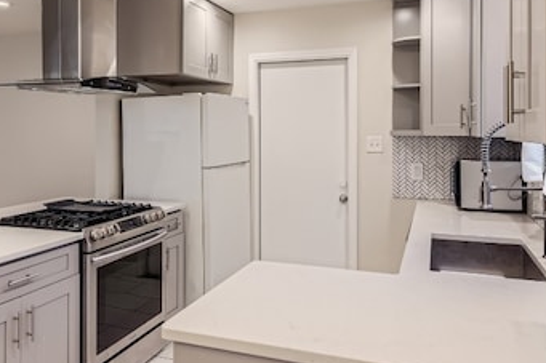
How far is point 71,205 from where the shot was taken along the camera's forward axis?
313 cm

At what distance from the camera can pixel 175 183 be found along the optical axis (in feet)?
11.2

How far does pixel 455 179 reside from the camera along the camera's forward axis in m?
3.43

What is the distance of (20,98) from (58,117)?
522mm

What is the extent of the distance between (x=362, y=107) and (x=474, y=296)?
2472mm

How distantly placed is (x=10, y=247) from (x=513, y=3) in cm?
204

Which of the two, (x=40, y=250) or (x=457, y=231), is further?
(x=457, y=231)

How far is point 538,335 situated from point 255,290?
699 millimetres

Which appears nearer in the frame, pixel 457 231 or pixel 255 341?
pixel 255 341

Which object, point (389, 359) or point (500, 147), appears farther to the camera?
point (500, 147)

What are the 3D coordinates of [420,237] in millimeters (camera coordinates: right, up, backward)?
(682, -254, -2415)

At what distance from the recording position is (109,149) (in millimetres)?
3446

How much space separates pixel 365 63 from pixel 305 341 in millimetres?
2948

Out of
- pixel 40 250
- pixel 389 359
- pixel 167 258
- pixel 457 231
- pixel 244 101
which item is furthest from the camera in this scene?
pixel 244 101

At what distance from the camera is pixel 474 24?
2.70 metres

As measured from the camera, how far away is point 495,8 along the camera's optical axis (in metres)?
2.43

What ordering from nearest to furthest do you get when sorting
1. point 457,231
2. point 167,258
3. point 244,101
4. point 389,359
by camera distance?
point 389,359, point 457,231, point 167,258, point 244,101

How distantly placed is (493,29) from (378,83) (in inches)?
51.8

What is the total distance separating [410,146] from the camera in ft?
12.0

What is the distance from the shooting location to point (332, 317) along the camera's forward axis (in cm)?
127

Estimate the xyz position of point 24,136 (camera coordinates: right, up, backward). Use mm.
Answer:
(-2407, 436, -4605)

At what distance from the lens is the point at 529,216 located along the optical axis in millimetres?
3023

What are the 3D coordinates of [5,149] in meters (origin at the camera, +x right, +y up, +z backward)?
(-2.65, 0.32, -4.71)
